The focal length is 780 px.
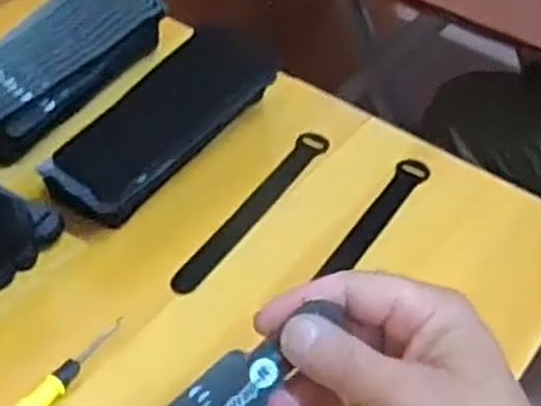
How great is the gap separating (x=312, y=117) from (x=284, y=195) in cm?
8.8

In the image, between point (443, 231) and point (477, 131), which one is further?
point (477, 131)

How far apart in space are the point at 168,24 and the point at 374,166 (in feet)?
0.787

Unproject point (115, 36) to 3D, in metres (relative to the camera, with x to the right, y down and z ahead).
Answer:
(-0.129, -0.139, 0.651)

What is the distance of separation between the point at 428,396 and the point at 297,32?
729 mm

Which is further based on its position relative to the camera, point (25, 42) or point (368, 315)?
point (25, 42)

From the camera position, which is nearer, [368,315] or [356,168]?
[368,315]

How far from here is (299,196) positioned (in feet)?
2.016

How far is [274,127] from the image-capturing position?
0.658 metres

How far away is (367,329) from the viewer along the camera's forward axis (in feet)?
1.143

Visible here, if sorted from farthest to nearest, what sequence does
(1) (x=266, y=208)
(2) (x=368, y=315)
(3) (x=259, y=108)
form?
(3) (x=259, y=108) > (1) (x=266, y=208) > (2) (x=368, y=315)

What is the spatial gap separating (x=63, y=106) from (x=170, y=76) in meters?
0.268

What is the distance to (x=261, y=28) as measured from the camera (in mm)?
986

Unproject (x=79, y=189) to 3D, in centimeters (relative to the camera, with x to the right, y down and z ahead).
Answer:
(-13.0, -0.9, 53.0)

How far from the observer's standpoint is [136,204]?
0.551 meters

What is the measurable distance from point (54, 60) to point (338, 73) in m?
0.445

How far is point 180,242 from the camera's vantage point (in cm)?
61.0

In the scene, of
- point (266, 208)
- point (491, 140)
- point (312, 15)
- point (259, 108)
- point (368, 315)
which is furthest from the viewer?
point (312, 15)

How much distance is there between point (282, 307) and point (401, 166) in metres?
0.313

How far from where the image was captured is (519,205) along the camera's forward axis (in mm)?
615

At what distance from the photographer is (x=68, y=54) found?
61.7 centimetres

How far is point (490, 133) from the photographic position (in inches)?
32.63

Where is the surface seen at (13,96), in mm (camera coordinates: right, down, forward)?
(-192, -79, 584)
